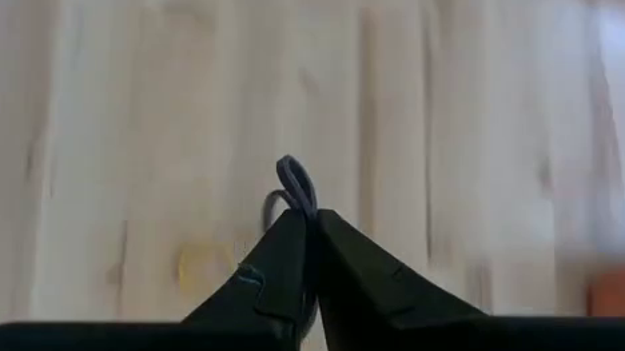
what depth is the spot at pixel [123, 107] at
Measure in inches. About 9.2 in.
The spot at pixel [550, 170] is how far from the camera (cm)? About 29.5 cm.
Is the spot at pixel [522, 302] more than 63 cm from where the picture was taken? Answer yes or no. No.
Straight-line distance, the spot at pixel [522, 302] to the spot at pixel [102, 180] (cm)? About 26.1 cm.
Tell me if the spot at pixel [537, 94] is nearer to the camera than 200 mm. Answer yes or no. No.
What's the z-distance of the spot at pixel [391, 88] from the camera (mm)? About 273 mm.
